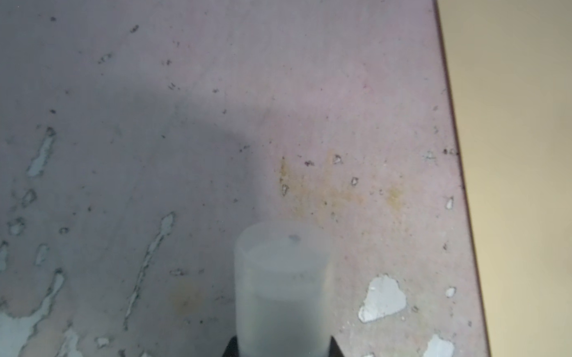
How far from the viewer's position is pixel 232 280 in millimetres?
103

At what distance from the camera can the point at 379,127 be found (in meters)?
0.111

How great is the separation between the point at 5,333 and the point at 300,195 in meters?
0.111

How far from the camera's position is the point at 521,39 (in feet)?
0.395

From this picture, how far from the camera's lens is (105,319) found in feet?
0.314

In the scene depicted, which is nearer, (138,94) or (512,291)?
(138,94)

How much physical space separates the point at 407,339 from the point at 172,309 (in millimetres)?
97

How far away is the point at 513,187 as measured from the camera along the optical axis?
12.2 cm

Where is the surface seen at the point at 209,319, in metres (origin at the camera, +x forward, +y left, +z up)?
(0.102, 0.029, -0.050)

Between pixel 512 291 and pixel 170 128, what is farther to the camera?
pixel 512 291

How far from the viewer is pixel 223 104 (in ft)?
0.330

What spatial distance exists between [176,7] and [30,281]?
0.101 meters

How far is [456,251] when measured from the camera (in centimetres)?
11.9

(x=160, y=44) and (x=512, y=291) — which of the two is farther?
(x=512, y=291)

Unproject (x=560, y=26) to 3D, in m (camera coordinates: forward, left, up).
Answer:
(0.124, -0.117, 0.061)

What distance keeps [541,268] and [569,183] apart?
0.038 meters

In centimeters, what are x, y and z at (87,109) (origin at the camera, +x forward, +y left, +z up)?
(9.3, 6.8, 2.2)

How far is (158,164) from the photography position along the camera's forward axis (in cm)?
9.7

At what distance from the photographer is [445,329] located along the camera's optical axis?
0.120 meters

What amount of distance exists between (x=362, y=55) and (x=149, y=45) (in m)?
0.078

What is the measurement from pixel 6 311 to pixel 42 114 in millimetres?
64
